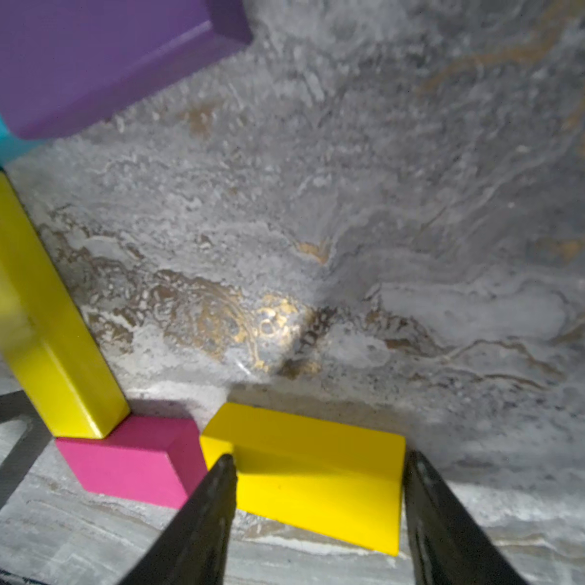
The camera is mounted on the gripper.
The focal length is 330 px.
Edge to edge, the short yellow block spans 1.3 in.
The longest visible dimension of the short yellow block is 2.4 in.
